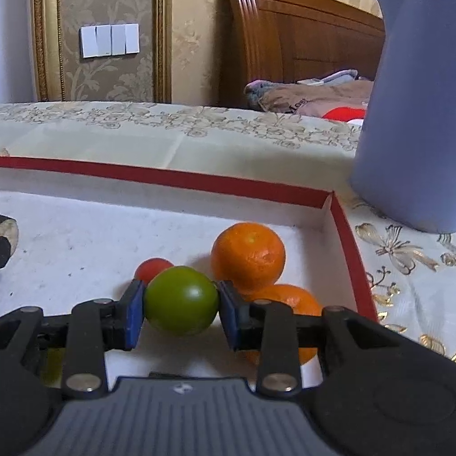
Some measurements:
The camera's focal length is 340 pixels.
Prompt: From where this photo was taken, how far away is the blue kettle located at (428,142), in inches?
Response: Somewhere near 8.9 in.

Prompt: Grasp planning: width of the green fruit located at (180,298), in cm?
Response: Around 2.9 cm, I'd say.

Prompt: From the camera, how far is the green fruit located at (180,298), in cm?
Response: I'd say 12.4 cm.

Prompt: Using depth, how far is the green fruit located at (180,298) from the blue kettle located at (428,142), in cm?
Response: The distance is about 25.3 cm.

